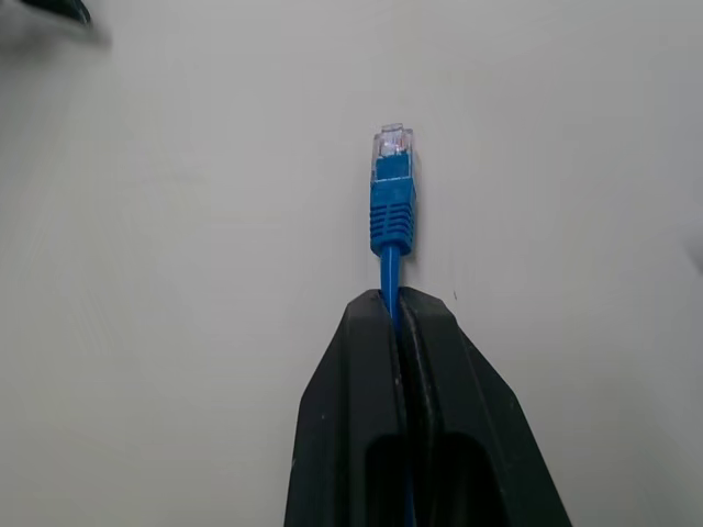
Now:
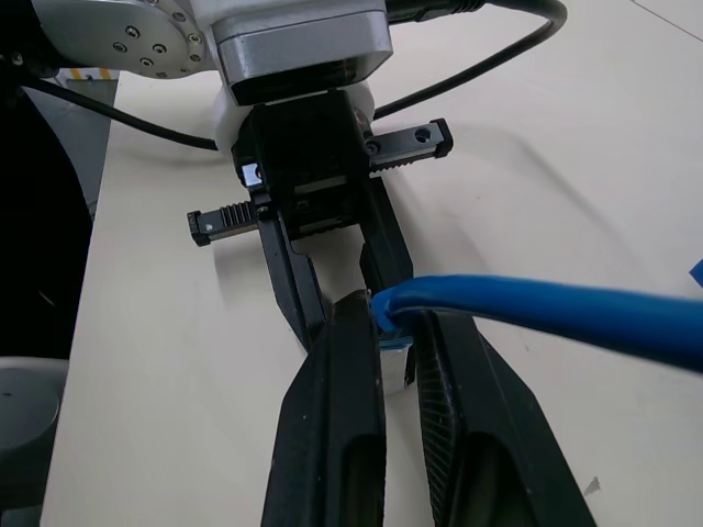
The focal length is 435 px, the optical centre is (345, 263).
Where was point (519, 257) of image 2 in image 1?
[465, 166]
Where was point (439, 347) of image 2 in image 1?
on the gripper
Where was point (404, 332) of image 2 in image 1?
on the gripper
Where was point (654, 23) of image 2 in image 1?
out of view
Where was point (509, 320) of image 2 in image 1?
on the gripper
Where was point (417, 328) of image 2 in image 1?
on the gripper
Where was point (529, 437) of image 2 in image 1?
on the gripper
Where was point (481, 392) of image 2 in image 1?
on the gripper
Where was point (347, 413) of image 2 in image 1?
on the gripper
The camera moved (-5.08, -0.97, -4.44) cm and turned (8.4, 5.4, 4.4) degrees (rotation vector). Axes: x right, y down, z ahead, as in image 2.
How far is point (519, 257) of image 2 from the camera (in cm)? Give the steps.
In image 1: (465, 166)
Lens distortion: small
Without the rotation = (465, 166) rotated by (-8.4, -5.4, -4.4) degrees = (415, 226)
Shift in x = 415 - 519 = -104 px
Pixels from centre = 415 - 345 = 70 px
Depth = (focal length * move right - pixels from centre * move ahead) / shift = (435 * (-5.08) - 70 * (-4.44)) / (-104) = (-2209.8 - (-310.8)) / (-104) = -1899 / (-104) = 18.3 cm
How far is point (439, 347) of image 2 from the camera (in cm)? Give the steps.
In image 1: it moves with the camera, so can't triangulate
Depth ~ 7.1 cm
